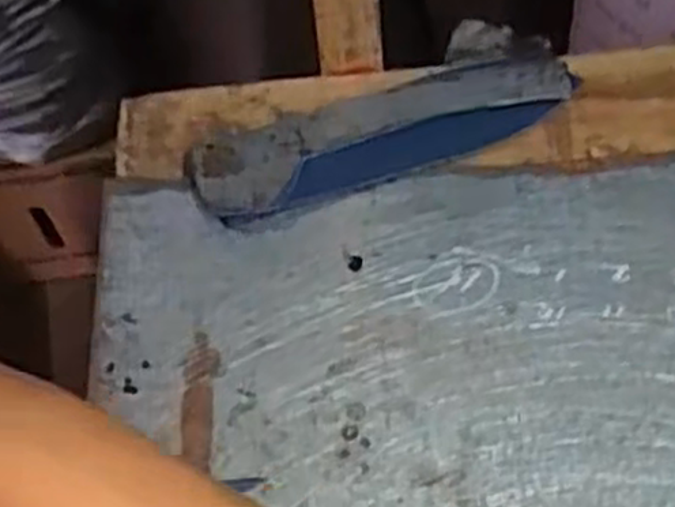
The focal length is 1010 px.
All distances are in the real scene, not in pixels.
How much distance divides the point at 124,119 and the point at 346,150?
14.1 cm

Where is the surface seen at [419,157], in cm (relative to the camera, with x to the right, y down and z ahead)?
(4.6, -5.4, 57.1)

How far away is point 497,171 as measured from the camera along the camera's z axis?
0.56m

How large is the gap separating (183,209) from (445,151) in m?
0.15

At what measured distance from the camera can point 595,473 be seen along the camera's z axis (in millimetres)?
462

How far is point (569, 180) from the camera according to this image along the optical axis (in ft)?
1.82

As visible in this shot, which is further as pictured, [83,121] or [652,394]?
[83,121]

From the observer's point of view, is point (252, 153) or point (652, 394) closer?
point (652, 394)

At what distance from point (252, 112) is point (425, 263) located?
0.15 meters

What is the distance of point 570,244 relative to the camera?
0.53 m

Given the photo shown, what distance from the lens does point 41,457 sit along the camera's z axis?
0.29m

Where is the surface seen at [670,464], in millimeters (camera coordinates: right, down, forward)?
(153, 97, 463)

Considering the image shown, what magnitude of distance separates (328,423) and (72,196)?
42.58 inches

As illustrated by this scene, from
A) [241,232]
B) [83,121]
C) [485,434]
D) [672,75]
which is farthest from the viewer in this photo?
[83,121]

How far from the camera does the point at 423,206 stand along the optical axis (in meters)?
0.55

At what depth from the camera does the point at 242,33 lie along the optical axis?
137.4cm

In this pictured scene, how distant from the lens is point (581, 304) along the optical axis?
0.51 metres

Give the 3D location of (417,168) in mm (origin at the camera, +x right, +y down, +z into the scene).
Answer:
(44, -47, 563)

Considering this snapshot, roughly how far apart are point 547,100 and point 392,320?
172mm

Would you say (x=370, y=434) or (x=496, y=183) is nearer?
(x=370, y=434)

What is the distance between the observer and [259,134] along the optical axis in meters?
0.57

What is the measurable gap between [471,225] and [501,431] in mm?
119

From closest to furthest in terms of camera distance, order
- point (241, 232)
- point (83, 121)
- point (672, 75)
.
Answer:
point (241, 232)
point (672, 75)
point (83, 121)
